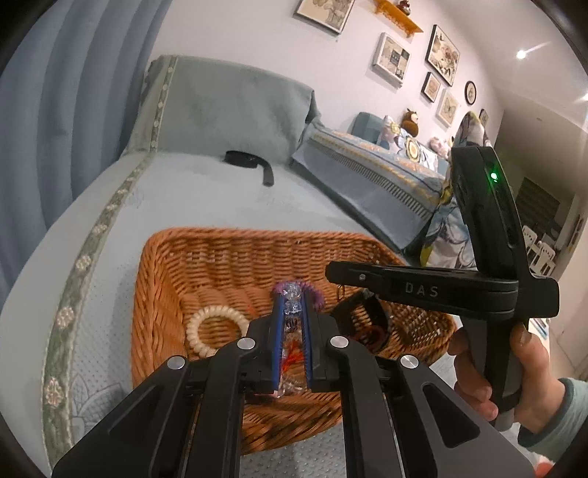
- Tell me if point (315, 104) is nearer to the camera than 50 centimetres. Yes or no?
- no
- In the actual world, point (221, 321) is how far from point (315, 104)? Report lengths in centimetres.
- The estimated distance from point (315, 104) to point (221, 321) is 117.2 centimetres.
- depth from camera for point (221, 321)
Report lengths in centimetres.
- The image puts point (221, 321) at a depth of 18.1 centimetres.
